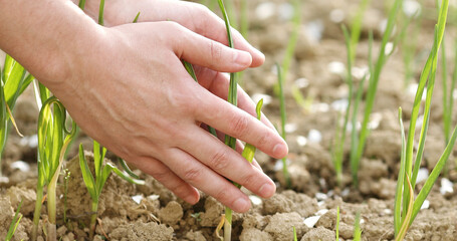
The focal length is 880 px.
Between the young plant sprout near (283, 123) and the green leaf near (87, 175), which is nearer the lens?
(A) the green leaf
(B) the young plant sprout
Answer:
(A)
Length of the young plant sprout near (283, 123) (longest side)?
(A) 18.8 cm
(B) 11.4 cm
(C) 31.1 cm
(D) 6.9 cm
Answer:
(B)
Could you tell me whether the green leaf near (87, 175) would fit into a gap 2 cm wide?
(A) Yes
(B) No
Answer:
(A)
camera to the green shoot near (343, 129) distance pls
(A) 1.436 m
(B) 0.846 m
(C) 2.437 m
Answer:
(B)
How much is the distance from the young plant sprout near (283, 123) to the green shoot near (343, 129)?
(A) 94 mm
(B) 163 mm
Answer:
(A)
